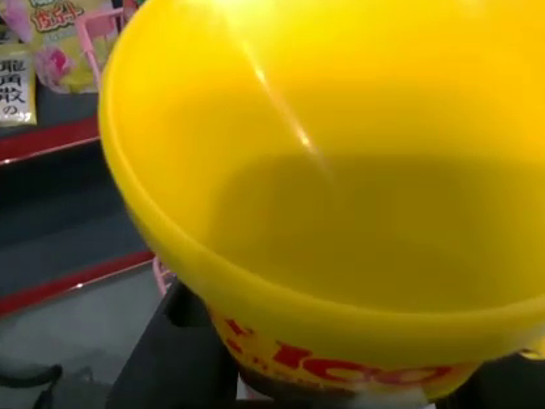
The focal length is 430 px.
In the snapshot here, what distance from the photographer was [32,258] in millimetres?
1031

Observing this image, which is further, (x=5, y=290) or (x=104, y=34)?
(x=5, y=290)

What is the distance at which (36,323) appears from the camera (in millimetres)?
1057

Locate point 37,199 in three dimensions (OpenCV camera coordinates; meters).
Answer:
(-0.592, -0.009, 1.103)

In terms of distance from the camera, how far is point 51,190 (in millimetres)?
1117

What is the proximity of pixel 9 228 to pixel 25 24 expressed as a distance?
560 mm

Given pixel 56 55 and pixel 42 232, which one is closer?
pixel 56 55

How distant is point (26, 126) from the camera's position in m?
0.735

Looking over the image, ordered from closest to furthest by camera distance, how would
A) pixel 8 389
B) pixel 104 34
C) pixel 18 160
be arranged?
pixel 104 34 < pixel 18 160 < pixel 8 389

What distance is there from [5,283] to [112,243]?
0.793 ft

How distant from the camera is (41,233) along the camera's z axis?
1.061 m

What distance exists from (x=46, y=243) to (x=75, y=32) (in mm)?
552

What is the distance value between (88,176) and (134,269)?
271mm

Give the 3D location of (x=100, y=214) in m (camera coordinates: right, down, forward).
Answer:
(-0.433, 0.027, 1.096)

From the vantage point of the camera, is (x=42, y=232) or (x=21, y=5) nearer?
(x=21, y=5)

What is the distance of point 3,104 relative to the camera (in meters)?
0.734

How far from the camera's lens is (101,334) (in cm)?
105.6

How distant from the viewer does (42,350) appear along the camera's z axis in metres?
1.029

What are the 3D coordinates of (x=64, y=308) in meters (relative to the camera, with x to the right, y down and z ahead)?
(-0.516, 0.261, 1.078)

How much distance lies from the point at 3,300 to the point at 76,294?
0.158 metres

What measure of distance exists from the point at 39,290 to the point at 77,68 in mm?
543

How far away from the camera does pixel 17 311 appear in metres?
1.062

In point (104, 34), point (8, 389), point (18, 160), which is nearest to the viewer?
point (104, 34)
